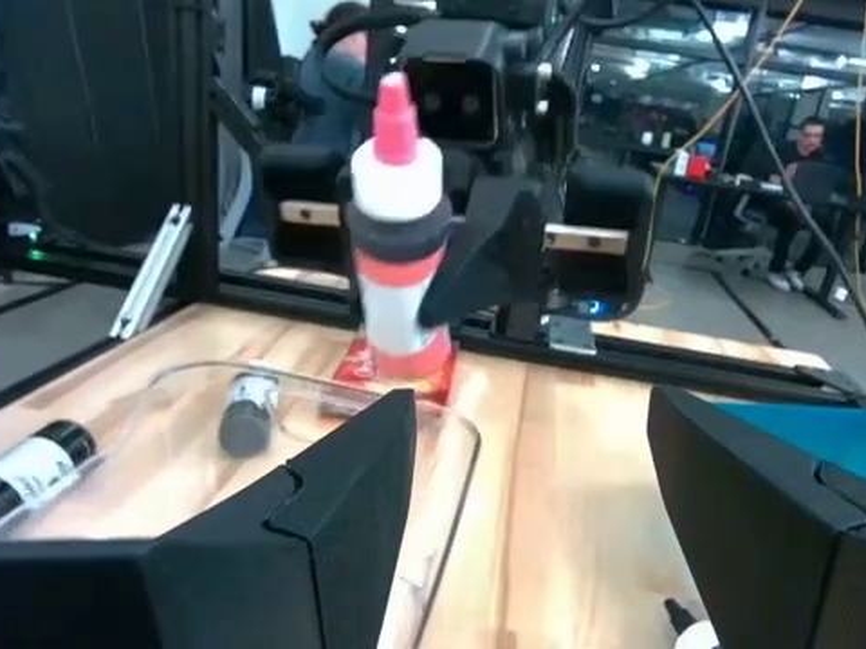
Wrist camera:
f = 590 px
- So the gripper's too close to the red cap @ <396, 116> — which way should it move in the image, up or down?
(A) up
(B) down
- B
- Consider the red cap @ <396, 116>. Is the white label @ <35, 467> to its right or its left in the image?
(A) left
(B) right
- A
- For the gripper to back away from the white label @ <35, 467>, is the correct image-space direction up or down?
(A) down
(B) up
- B
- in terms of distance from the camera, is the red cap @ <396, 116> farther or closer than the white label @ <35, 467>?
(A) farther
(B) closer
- B
